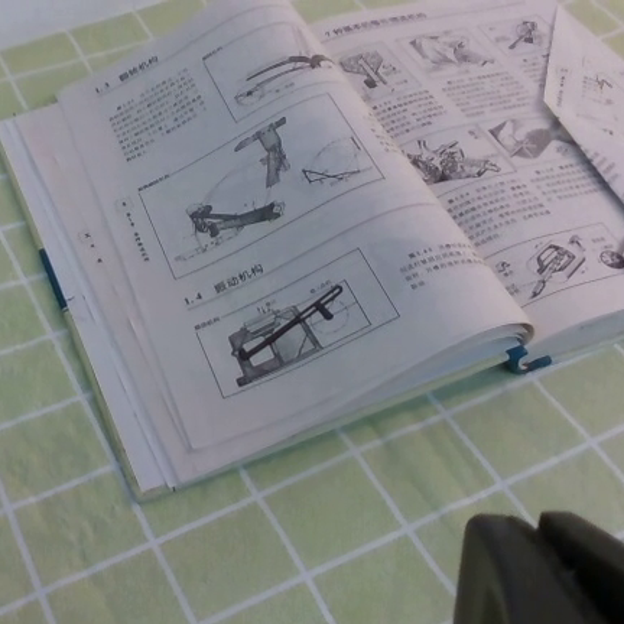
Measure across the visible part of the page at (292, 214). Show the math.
Physical size ≈ 15.8 cm
Edges: (137, 310), (398, 150)
Size in pixels = sqrt((398 - 137)^2 + (310 - 150)^2) = 306 px
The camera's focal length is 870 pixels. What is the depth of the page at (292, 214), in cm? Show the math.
Distance = focal length * physical size / size in pixels = 870 * 15.8 / 306 = 44.9 cm
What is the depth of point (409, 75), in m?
0.534
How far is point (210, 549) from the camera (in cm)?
36.3
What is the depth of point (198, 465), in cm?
38.1
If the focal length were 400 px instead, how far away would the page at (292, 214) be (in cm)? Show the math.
Distance = focal length * physical size / size in pixels = 400 * 15.8 / 306 = 20.7 cm
